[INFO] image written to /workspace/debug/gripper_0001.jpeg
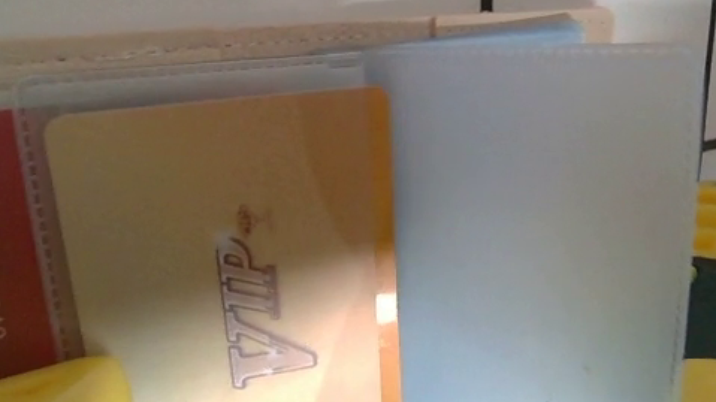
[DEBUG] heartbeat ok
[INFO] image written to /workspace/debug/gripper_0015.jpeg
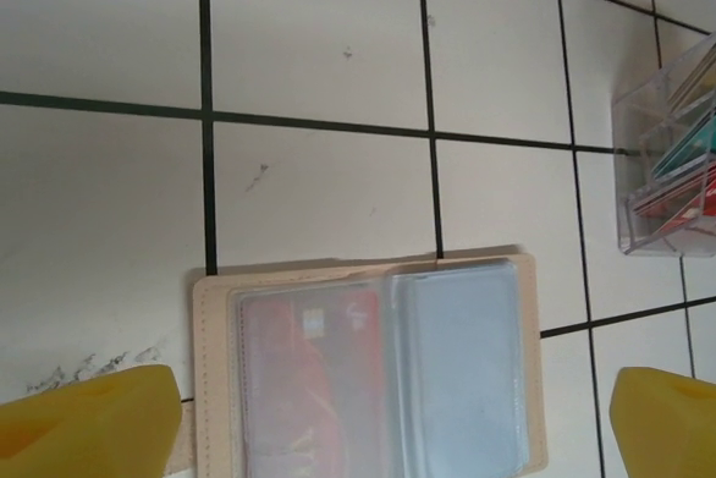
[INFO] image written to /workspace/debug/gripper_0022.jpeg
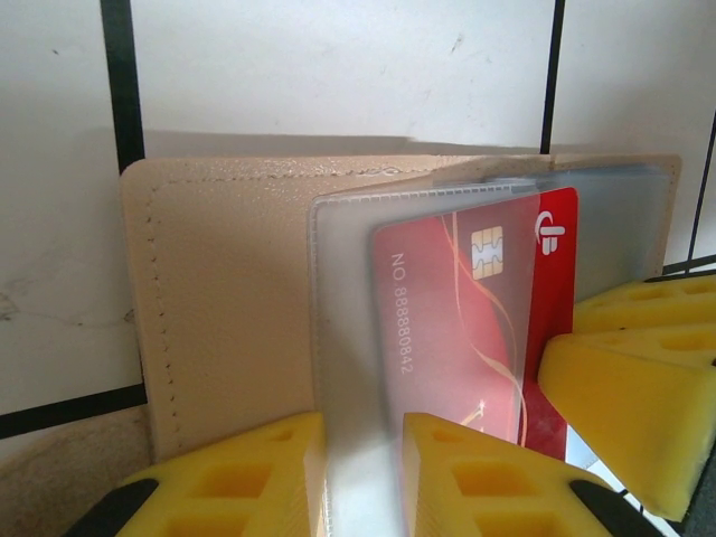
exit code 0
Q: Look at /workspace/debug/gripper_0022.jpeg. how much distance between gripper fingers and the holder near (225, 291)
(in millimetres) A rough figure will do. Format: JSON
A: {"value_mm": 43}
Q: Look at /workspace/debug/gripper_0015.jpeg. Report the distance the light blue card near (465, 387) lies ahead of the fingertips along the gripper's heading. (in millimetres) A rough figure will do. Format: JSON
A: {"value_mm": 85}
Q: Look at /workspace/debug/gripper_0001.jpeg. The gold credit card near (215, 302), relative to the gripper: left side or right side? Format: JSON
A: {"value": "left"}
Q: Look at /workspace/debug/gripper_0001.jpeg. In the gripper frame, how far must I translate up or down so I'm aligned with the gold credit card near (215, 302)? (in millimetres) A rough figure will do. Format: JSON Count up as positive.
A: {"up_mm": 10}
